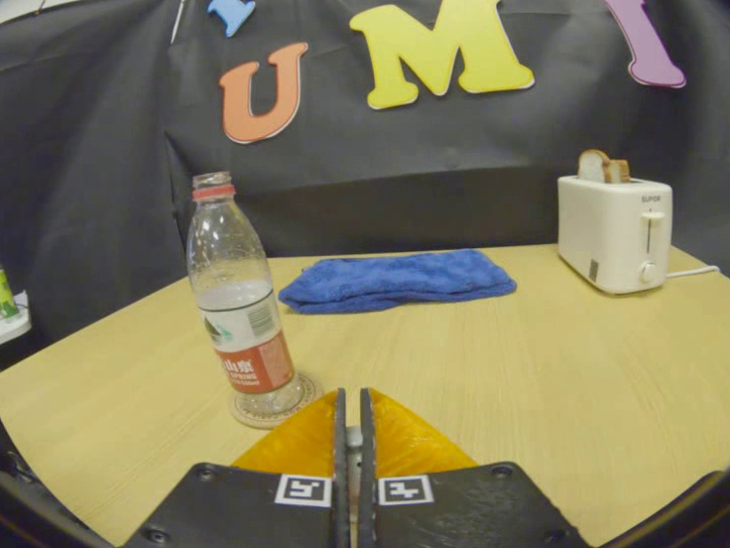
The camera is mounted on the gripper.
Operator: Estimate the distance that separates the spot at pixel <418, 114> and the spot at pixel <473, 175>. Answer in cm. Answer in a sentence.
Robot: My estimate is 18.6 centimetres.
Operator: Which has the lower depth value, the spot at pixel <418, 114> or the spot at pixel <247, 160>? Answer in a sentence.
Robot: The spot at pixel <418, 114> is nearer the lens.
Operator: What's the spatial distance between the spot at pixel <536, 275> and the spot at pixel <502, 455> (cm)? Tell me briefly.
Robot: 37.2 centimetres or so.
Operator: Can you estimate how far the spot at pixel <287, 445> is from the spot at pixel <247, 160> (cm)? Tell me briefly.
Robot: Looks like 86.1 centimetres.
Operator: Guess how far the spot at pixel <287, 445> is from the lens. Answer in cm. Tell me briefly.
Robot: Maybe 9.7 centimetres.
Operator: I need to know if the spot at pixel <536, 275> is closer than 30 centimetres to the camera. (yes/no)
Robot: no
